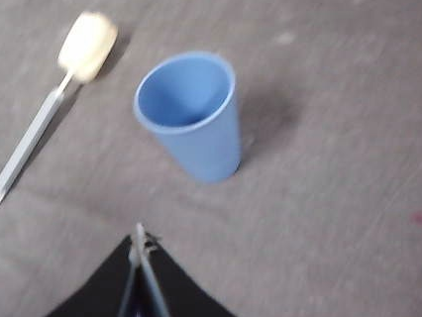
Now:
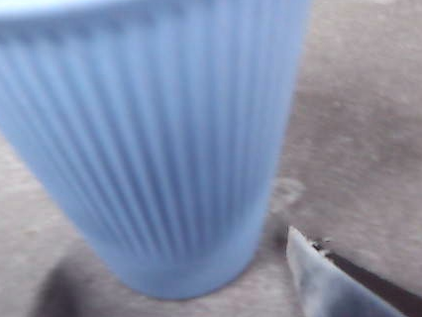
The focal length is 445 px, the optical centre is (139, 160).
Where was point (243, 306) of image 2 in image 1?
[237, 181]
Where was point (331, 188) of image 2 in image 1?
[263, 137]
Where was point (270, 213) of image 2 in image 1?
[243, 150]
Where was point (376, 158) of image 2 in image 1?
[279, 123]
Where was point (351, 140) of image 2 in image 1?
[270, 116]
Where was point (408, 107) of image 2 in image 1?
[292, 99]
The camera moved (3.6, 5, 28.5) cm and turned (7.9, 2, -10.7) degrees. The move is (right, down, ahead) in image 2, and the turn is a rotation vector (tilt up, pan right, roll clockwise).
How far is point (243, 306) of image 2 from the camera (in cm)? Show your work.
Same point in image 1: (237, 181)
Lens distortion: small
Corrected for the turn = (237, 181) rotated by (-7.9, -2, 10.7) degrees = (211, 259)
Shift in y = 259 - 306 = -47 px
Pixels from centre = 259 - 160 = 99 px
Depth = (focal length · move down - pixels from centre · move ahead) / shift = (445 · 5 - 99 · 28.5) / (-47) = (2225 - 2821.5) / (-47) = -596.5 / (-47) = 12.7 cm
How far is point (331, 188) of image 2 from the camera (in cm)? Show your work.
Same point in image 1: (263, 137)
Lens distortion: small
Corrected for the turn = (263, 137) rotated by (-7.9, -2, 10.7) degrees = (244, 220)
Shift in x = 244 - 331 = -87 px
Pixels from centre = 244 - 139 = 105 px
Depth = (focal length · move right - pixels from centre · move ahead) / shift = (445 · 3.6 - 105 · 28.5) / (-87) = (1602 - 2992.5) / (-87) = -1390.5 / (-87) = 16.0 cm
